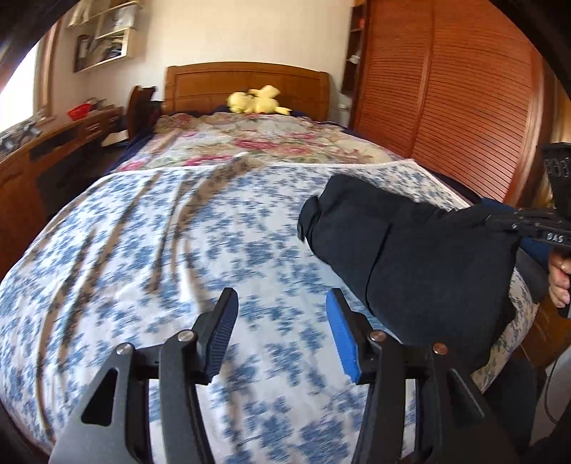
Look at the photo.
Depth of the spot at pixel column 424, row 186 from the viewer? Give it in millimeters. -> 705 mm.
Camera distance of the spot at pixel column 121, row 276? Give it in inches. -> 11.0 in.
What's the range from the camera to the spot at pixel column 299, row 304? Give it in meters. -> 0.289 m.
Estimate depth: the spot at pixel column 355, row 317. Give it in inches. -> 3.5 in.
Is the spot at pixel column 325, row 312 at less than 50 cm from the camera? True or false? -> True.
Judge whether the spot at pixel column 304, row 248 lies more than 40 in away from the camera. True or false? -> False.
